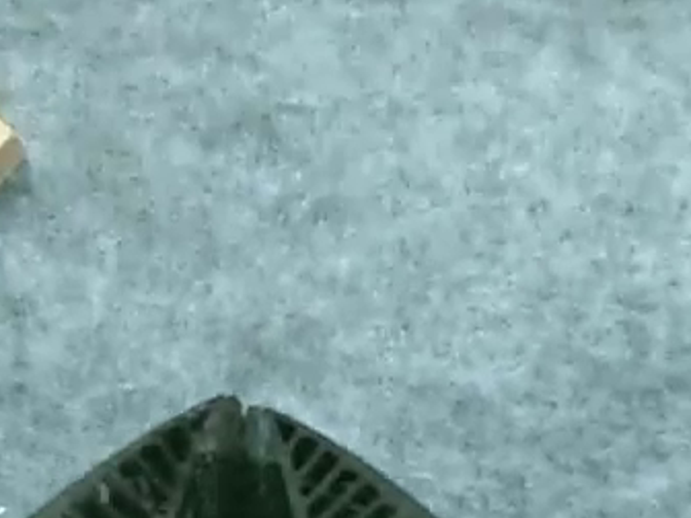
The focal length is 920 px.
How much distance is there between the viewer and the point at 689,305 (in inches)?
6.19

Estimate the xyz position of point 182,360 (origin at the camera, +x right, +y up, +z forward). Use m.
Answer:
(-0.028, -0.017, 0.156)

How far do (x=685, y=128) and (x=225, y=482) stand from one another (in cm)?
10.7

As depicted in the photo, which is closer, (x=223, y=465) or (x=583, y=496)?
(x=223, y=465)

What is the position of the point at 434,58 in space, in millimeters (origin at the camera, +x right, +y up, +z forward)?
(17, 38, 176)

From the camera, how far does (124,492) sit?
10.2 centimetres

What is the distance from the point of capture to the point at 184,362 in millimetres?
156

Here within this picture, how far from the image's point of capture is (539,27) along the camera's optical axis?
0.178 meters

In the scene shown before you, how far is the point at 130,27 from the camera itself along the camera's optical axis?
0.179 metres

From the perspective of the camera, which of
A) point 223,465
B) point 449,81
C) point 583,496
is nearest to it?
point 223,465

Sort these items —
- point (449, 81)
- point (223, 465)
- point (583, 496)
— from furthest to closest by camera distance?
point (449, 81) > point (583, 496) > point (223, 465)

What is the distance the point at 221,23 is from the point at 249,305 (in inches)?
2.28

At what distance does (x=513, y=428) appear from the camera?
151 mm

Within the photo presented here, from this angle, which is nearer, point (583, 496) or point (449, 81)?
point (583, 496)

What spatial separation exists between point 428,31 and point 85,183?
71 mm

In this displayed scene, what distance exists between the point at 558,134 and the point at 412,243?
3.4 centimetres

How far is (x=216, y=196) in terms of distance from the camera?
0.166 metres

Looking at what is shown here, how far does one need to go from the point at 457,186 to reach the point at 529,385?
0.122 feet

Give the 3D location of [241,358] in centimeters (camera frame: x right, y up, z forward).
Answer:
(-1.8, -1.7, 15.6)

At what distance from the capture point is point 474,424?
5.95 inches

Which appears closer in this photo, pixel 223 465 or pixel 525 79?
pixel 223 465

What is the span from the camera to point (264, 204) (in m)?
0.165

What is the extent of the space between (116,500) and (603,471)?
0.081 meters
